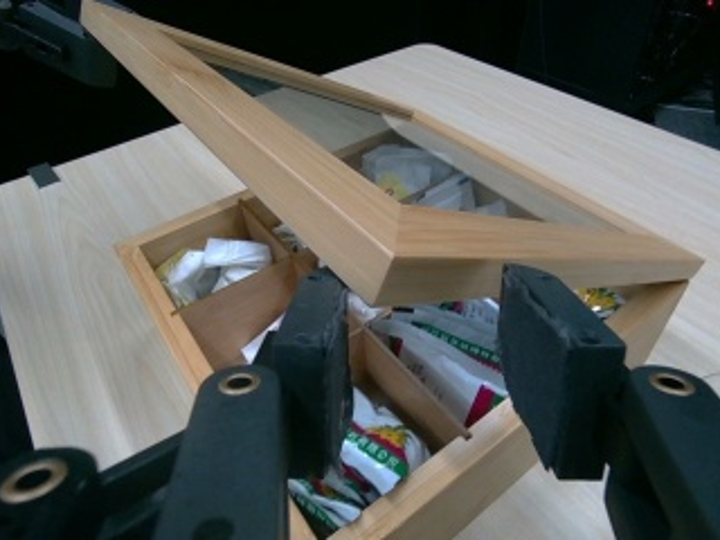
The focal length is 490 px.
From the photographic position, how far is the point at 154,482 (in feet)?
0.211

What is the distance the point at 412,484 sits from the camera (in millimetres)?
177

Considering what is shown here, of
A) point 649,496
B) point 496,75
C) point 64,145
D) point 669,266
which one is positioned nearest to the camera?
point 649,496

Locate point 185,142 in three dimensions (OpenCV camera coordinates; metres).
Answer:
(-0.189, -0.138, 0.539)

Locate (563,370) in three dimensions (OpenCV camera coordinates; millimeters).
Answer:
(29, 14, 69)

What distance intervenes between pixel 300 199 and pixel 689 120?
2138mm

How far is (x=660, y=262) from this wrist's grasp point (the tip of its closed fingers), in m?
0.144

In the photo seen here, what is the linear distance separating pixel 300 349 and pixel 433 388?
0.559 feet

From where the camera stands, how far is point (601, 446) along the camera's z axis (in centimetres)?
7.1

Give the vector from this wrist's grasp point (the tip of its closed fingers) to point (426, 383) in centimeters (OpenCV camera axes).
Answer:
(1.8, 4.7, 11.8)

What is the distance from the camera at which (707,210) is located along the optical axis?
1.304 ft

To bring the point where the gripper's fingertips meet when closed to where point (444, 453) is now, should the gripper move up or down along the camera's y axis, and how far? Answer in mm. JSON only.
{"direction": "down", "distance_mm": 64}

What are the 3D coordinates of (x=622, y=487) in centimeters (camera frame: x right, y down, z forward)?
(3.6, 3.0, 6.6)

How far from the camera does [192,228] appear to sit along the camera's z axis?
0.311 meters

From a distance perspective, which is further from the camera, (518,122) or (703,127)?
(703,127)

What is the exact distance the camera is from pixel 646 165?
1.478 feet

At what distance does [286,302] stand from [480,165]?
153 millimetres

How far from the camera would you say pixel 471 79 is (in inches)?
24.15

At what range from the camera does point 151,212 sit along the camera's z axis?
450 millimetres

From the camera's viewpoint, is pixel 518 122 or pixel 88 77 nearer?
pixel 88 77

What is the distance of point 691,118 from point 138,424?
2.118m

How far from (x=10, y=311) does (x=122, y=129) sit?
764 millimetres

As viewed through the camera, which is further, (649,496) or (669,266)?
(669,266)

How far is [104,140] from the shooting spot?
3.351 feet

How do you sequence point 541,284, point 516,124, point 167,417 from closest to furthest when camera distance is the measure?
point 541,284
point 167,417
point 516,124

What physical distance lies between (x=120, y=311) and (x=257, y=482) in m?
0.349

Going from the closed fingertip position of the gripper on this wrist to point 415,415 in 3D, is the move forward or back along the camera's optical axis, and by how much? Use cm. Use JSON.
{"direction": "forward", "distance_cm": 11.1}
